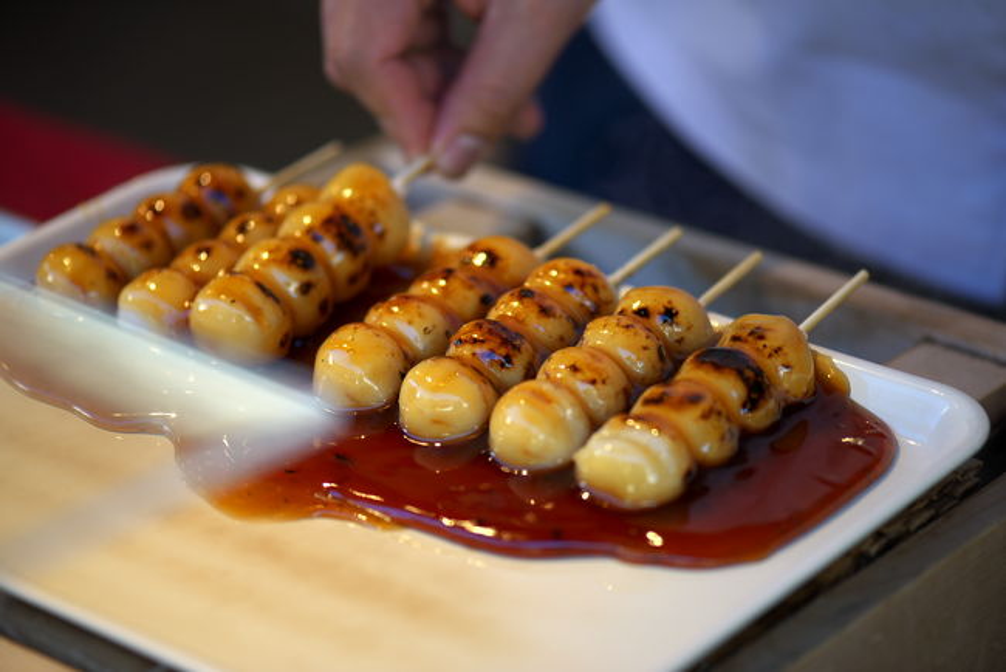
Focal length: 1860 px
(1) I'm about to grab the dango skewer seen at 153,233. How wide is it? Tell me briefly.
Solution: Somewhere near 0.026 m.
